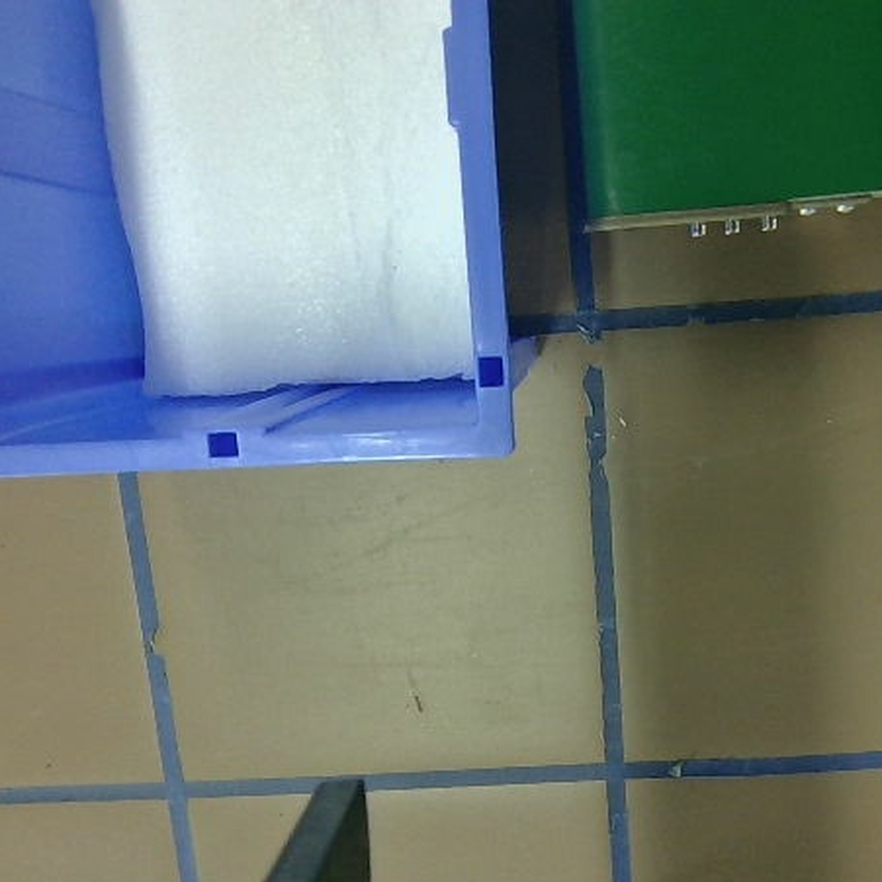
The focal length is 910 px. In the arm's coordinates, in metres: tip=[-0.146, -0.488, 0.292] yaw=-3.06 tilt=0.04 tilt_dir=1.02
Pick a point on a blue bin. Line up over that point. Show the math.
Blue bin: pixel (38, 298)
Going straight down, the gripper lands at: (609, 499)
Error right in the picture ≈ -0.222 m
Error up in the picture ≈ 0.101 m
Picture right, in the arm's axes = (cos(yaw), sin(yaw)) = (cos(-3.06), sin(-3.06)) = (-0.997, -0.082)
Picture up, in the arm's axes = (-sin(yaw), cos(yaw)) = (0.082, -0.997)
Move = error right × picture right + error up × picture up = -0.222 × (-0.997, -0.082) + 0.101 × (0.082, -0.997) = (0.230, -0.082) m
Goal = tip + move = (-0.146, -0.488) + (0.230, -0.082) = (0.084, -0.570) m
Distance to move = √(0.230² + (-0.082)²) = 0.244 m
Lined up before the move (within 0.02 m)? 0.244 ≥ 0.02, so no
